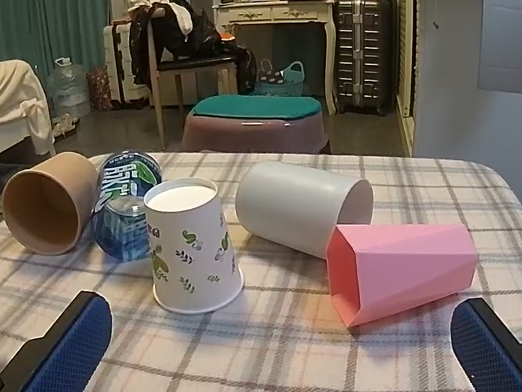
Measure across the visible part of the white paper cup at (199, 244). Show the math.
Actual span: about 5.6 cm
Edges: (151, 250), (231, 241)
Apparent span = sqrt((231 - 151)^2 + (250 - 241)^2) = 81 px
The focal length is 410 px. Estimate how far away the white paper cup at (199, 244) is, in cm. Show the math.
Distance = focal length * actual span / apparent span = 410 * 5.6 / 81 = 28.3 cm
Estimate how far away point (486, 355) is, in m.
0.08
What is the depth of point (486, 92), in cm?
118.3
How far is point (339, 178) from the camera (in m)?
0.31
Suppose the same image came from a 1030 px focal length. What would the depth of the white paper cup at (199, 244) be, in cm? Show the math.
Distance = focal length * actual span / apparent span = 1030 * 5.6 / 81 = 71.2 cm
